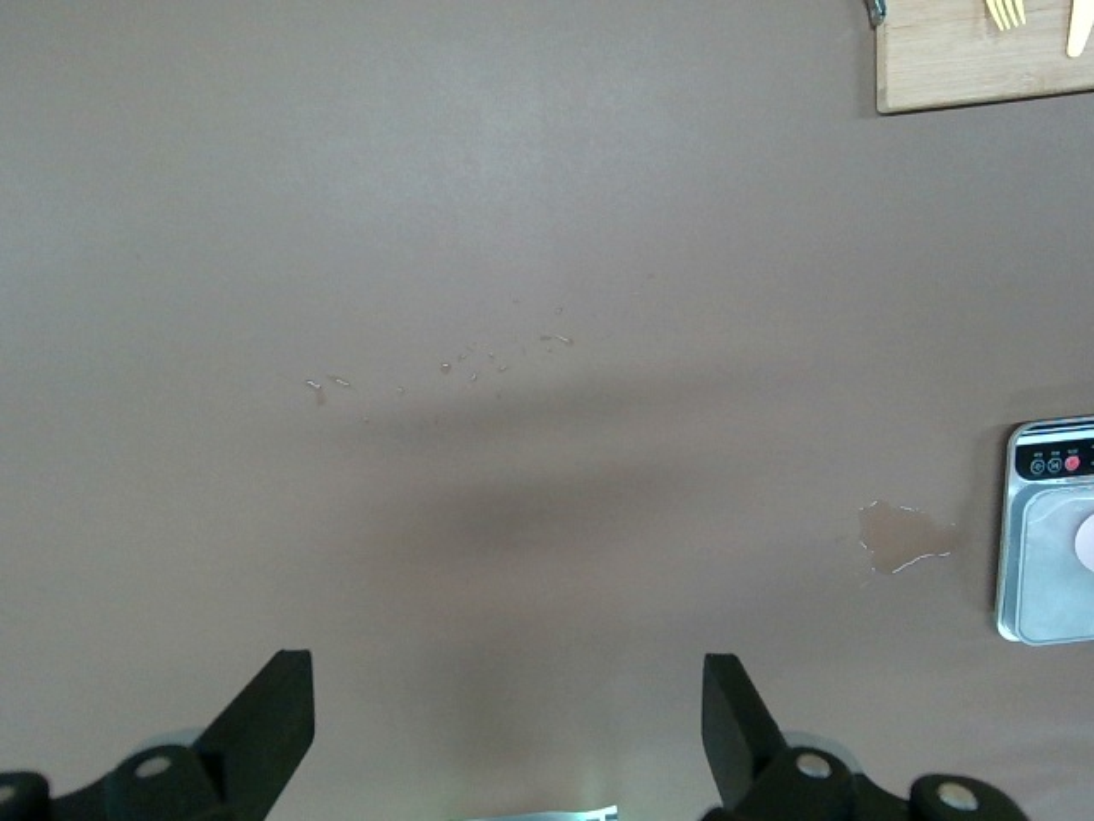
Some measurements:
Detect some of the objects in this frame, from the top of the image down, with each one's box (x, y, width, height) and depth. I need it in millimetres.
1. wooden cutting board: [877, 0, 217, 113], 481 mm
2. silver kitchen scale: [997, 416, 97, 229], 557 mm
3. water puddle: [858, 501, 99, 74], 579 mm

